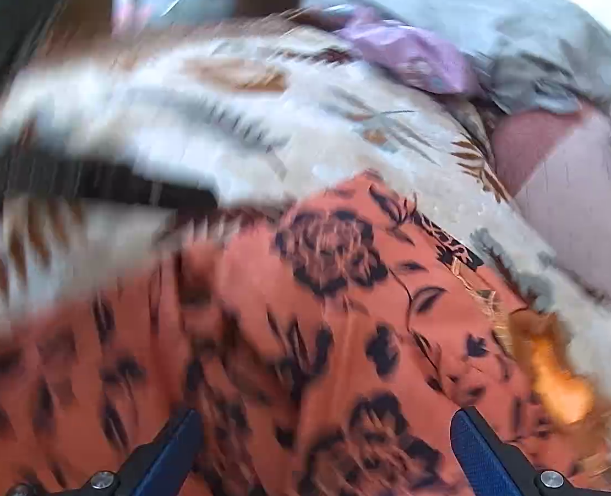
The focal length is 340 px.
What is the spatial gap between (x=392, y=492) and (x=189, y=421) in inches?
3.37

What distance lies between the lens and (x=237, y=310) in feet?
0.49

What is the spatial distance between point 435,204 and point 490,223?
7.2cm

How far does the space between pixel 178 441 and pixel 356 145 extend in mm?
286

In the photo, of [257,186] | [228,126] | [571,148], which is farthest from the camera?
[571,148]

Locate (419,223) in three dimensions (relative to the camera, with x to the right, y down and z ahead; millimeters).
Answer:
(80, -19, 231)

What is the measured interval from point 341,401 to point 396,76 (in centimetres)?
47.0

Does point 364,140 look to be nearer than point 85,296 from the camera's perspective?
No

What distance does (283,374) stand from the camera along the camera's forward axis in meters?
0.13

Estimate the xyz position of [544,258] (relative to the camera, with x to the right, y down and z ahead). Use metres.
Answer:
(0.255, -0.001, 0.301)

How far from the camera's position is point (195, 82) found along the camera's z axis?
33.4 cm

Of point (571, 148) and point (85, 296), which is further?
point (571, 148)

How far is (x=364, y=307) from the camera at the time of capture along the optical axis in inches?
6.40

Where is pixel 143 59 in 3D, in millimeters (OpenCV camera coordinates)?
(-215, -264, 369)

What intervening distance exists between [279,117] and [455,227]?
19.1 centimetres

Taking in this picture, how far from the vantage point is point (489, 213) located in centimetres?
31.5

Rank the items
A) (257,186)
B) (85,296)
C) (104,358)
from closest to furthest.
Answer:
(104,358) < (85,296) < (257,186)

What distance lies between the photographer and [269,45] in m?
0.47

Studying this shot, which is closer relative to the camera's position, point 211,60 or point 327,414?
point 327,414

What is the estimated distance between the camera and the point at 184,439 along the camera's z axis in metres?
0.09

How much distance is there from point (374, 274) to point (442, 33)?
452 millimetres

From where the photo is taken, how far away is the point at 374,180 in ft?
0.81

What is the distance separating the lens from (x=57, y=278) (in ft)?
0.50
